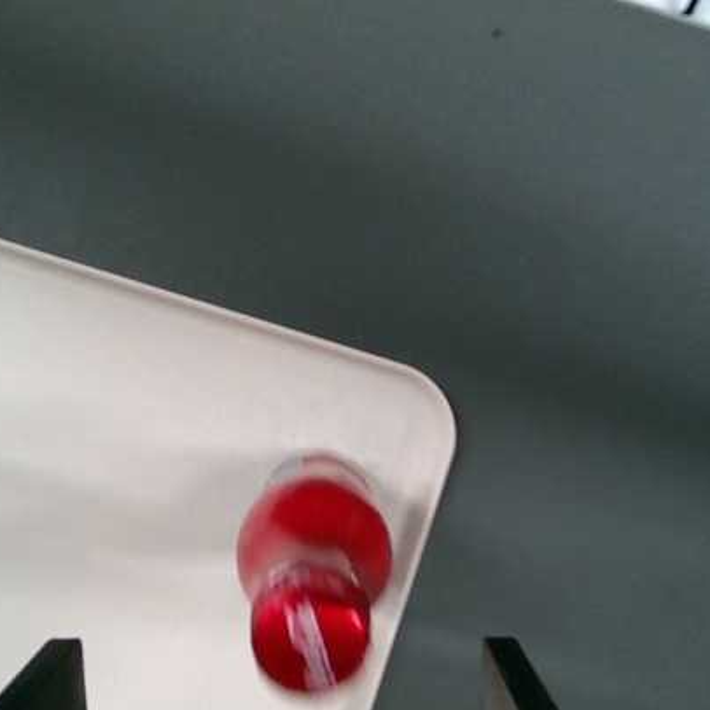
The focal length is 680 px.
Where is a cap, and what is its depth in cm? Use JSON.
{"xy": [312, 619], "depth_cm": 16.7}
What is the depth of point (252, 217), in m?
0.33
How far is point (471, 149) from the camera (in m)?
0.33
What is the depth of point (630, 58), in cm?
33.4
